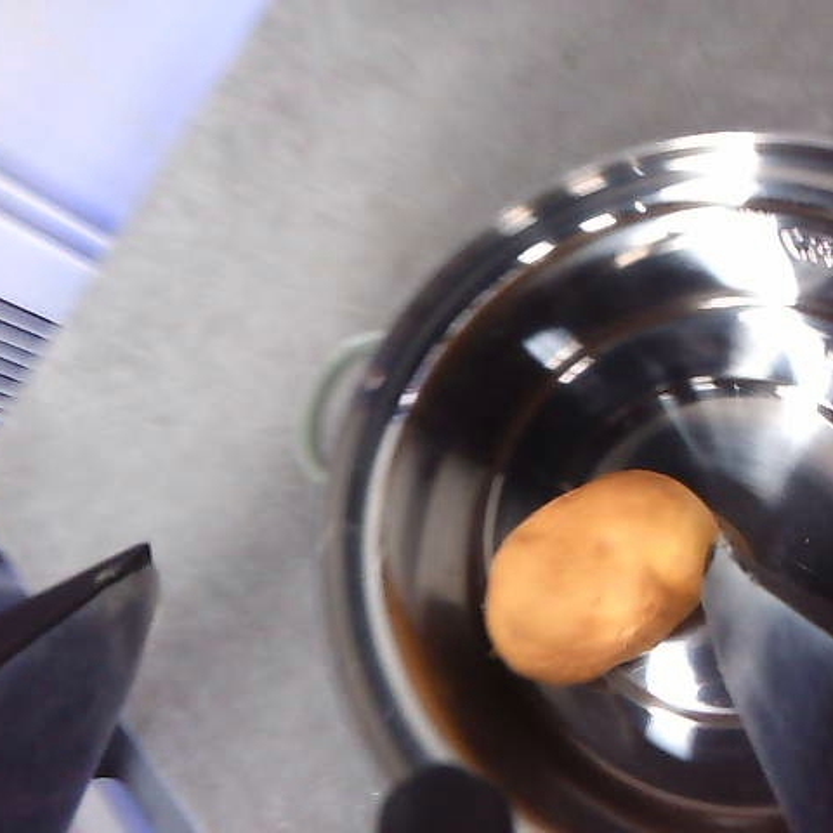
* **the potato width (real) (inches):** 2.3
* **longest side of the potato (inches):** 3.5
* **the potato range from camera (inches):** 10.1
